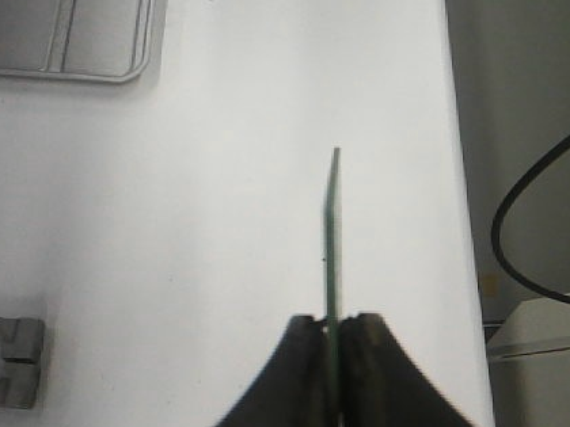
Q1. How do the spot at (35,363) and the spot at (402,199) compare, which is closer to the camera?
A1. the spot at (35,363)

Q2. distance from camera to the spot at (37,65), in metres?
A2. 0.372m

Q3. Camera distance of the spot at (265,65), in metres?
A3. 0.387m

Q4. quick check: the spot at (384,423) or the spot at (29,126) closer to cam?
A4. the spot at (384,423)

